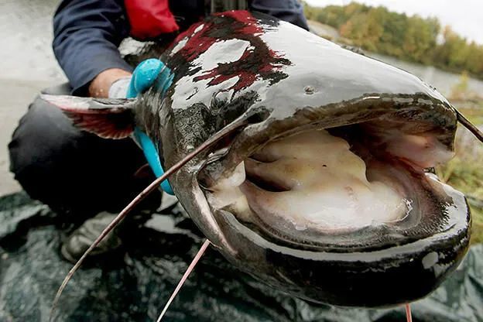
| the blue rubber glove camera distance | 919 mm |
